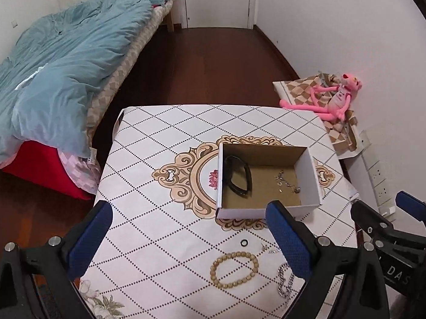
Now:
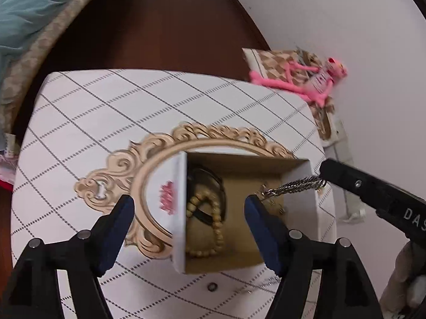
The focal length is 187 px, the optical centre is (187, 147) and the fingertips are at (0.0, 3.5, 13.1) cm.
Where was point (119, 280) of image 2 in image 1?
[176, 235]
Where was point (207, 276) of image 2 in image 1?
[240, 233]
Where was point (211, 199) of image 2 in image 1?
[240, 176]
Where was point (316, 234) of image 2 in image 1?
[319, 201]
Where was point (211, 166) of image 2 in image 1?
[240, 155]
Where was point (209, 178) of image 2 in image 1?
[239, 163]
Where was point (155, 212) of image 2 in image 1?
[206, 188]
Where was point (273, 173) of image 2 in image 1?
[288, 165]
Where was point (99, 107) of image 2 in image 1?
[167, 128]
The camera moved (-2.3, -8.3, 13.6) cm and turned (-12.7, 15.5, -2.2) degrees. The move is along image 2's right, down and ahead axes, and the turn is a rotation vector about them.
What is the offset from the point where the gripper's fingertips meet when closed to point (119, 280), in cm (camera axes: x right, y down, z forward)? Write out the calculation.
Match in image 1: (176, 235)
Lens distortion: too large to triangulate
Estimated depth ≈ 17.7 cm
Right of the camera ≈ -8.6 cm
Down from the camera ≈ 16.8 cm
Offset = (right, down, depth) - fingertips = (-8.6, 16.8, 17.7) - (0.0, 3.5, 13.1) = (-8.6, 13.3, 4.6) cm
Between the fingers? no
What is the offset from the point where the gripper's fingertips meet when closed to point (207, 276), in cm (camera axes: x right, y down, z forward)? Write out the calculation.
Match in image 1: (240, 233)
Lens distortion: too large to triangulate
Estimated depth ≈ 19.9 cm
Right of the camera ≈ 2.6 cm
Down from the camera ≈ 16.8 cm
Offset = (right, down, depth) - fingertips = (2.6, 16.8, 19.9) - (0.0, 3.5, 13.1) = (2.6, 13.3, 6.8) cm
Between the fingers? no
